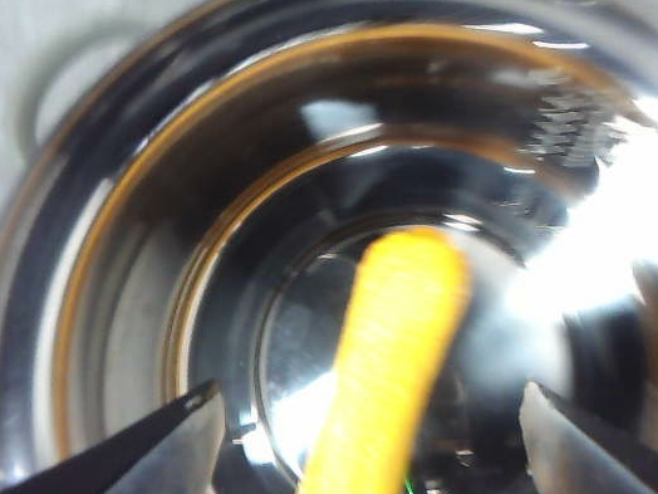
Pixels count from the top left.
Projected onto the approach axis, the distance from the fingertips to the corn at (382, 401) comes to 4.2 cm.
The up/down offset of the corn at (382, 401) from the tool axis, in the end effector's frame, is 2.9 cm down.
